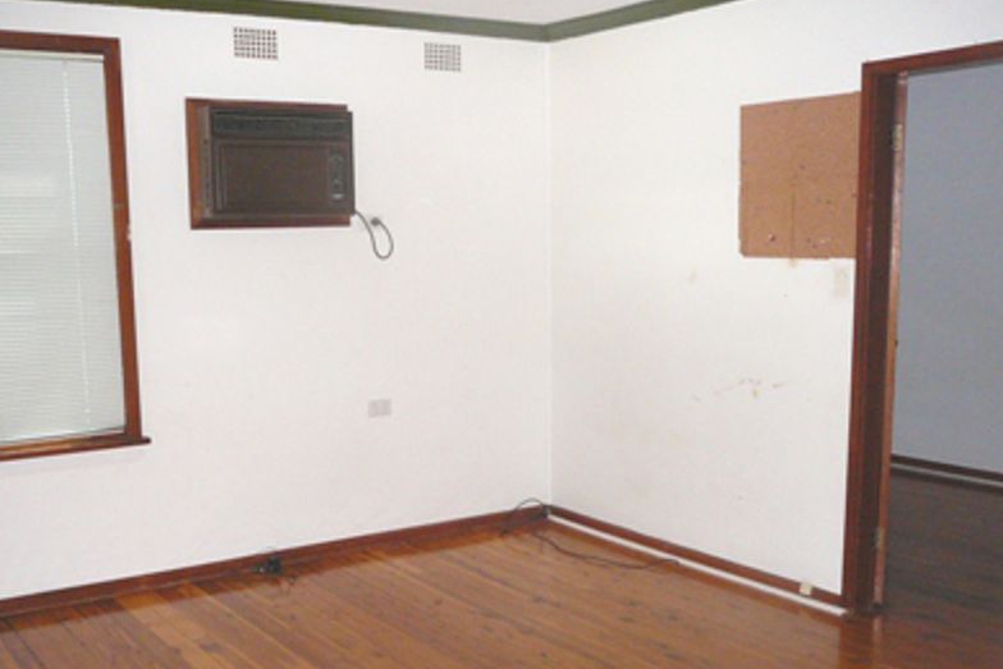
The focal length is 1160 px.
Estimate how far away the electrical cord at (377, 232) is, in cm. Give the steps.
Opposite edges: (359, 210), (385, 261)
Actual size ≈ 26.5 cm
Size in the image = √((385 - 359)² + (261 - 210)²) = 57 px
Distance = focal length · actual size / size in the image = 1160 · 26.5 / 57 = 539.3 cm
